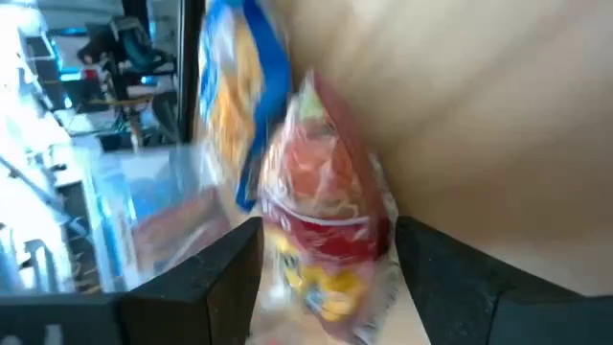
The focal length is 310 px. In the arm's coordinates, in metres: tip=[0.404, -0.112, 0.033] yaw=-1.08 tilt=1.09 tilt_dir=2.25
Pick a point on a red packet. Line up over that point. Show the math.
Red packet: pixel (329, 239)
Where the gripper would land: (343, 223)
Gap right in the picture ≈ -0.003 m
Gap up in the picture ≈ -0.008 m
Picture right, in the arm's axes = (cos(yaw), sin(yaw)) = (cos(-1.08), sin(-1.08)) = (0.471, -0.882)
Picture up, in the arm's axes = (-sin(yaw), cos(yaw)) = (0.882, 0.471)
Move = gap right · picture right + gap up · picture up = -0.003 · (0.471, -0.882) + (-0.008) · (0.882, 0.471) = (-0.008, -0.001) m
New position = tip + move = (0.404, -0.112) + (-0.008, -0.001) = (0.396, -0.113) m
Length of the move = √((-0.008)² + (-0.001)²) = 0.008 m
Lined up already (within 0.02 m)? 0.008 < 0.02, so yes
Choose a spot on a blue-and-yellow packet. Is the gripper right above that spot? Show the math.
Blue-and-yellow packet: pixel (239, 105)
Where the gripper would land: (343, 223)
Gap right in the picture ≈ -0.106 m
Gap up in the picture ≈ 0.014 m
Picture right, in the arm's axes = (cos(yaw), sin(yaw)) = (cos(-1.08), sin(-1.08)) = (0.471, -0.882)
Picture up, in the arm's axes = (-sin(yaw), cos(yaw)) = (0.882, 0.471)
Move = gap right · picture right + gap up · picture up = -0.106 · (0.471, -0.882) + 0.014 · (0.882, 0.471) = (-0.038, 0.100) m
New position = tip + move = (0.404, -0.112) + (-0.038, 0.100) = (0.366, -0.012) m
Length of the move = √((-0.038)² + 0.100²) = 0.107 m
Lined up (within 0.02 m)? 0.107 ≥ 0.02, so no
